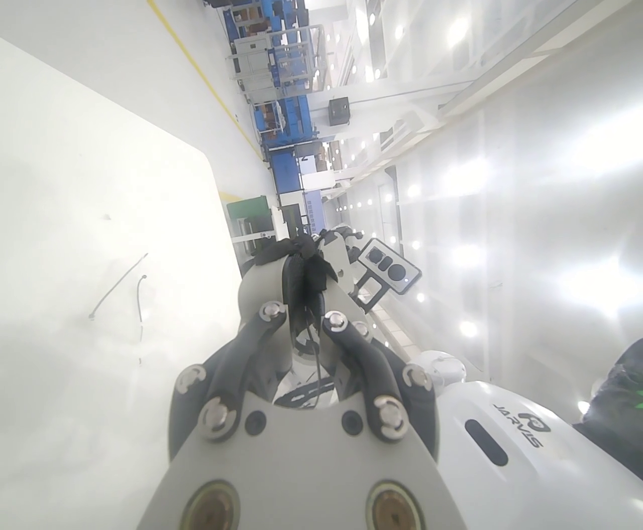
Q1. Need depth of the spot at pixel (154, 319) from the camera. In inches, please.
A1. roughly 14.3 in

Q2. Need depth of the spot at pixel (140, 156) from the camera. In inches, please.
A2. roughly 15.9 in

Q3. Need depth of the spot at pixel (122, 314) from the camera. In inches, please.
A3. roughly 12.1 in

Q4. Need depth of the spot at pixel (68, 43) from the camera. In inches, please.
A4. roughly 41.6 in

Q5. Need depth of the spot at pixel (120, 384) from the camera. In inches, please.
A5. roughly 11.2 in

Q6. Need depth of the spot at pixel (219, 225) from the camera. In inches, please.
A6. roughly 27.5 in

